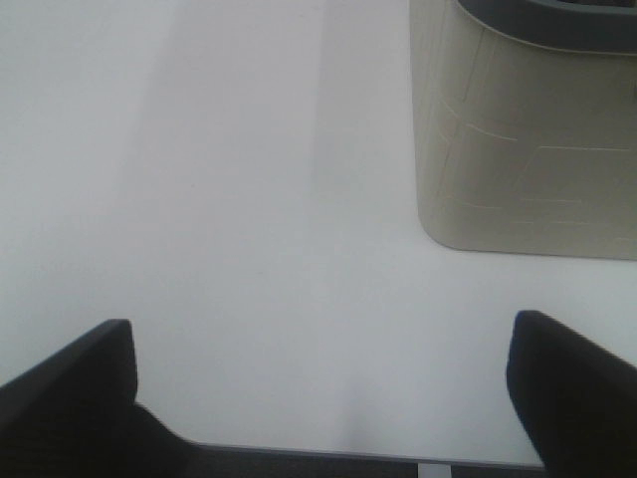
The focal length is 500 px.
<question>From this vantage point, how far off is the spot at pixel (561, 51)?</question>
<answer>It's 21.0 cm away.</answer>
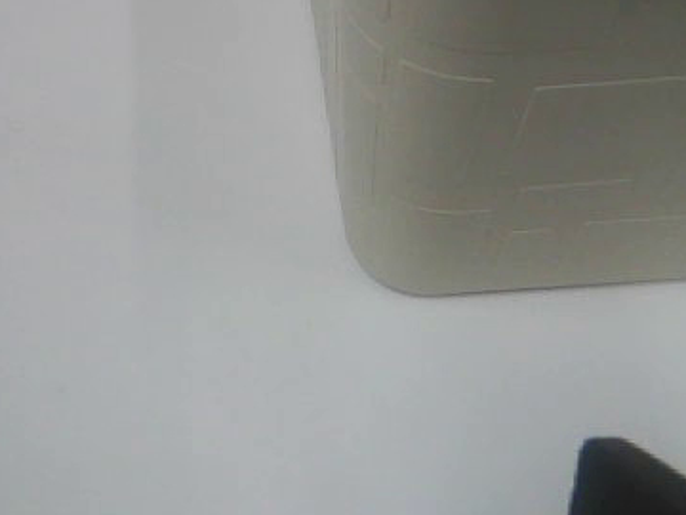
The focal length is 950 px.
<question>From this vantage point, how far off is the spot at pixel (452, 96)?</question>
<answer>It's 27.9 cm away.</answer>
